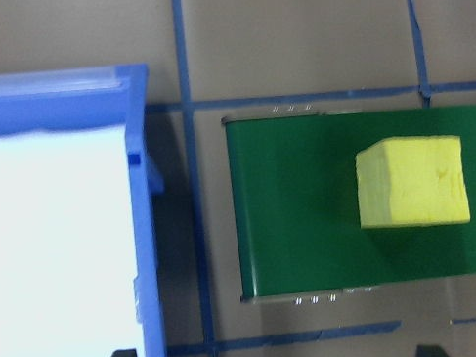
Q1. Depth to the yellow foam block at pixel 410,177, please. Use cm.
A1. Around 33.4 centimetres

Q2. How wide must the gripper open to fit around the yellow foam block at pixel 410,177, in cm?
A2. Around 7.7 centimetres

